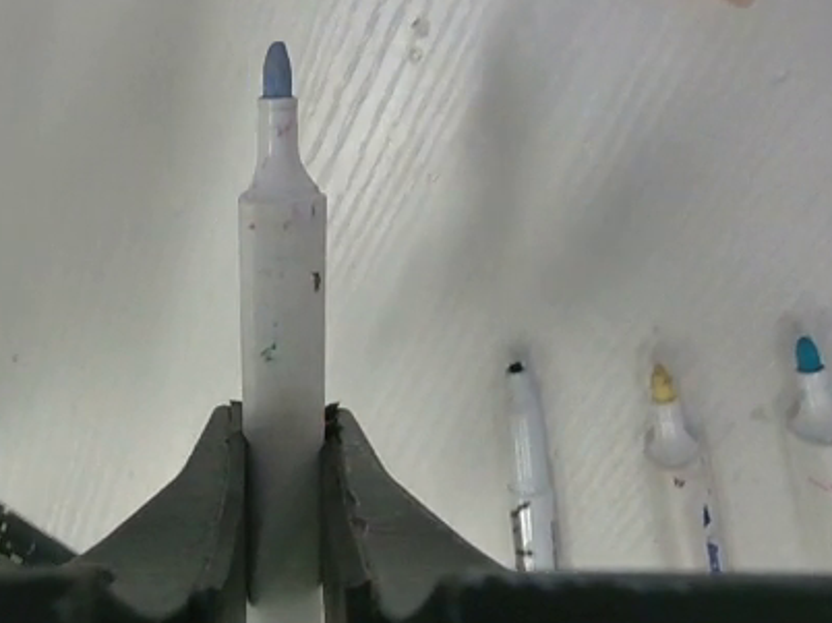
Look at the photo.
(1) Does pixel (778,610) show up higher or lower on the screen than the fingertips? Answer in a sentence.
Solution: In the image, pixel (778,610) appears lower than the fingertips.
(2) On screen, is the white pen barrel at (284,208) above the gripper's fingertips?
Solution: Yes.
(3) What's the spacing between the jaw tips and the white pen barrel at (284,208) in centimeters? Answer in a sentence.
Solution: The Euclidean distance from the gripper fingertips to the white pen barrel at (284,208) is 4.9 cm.
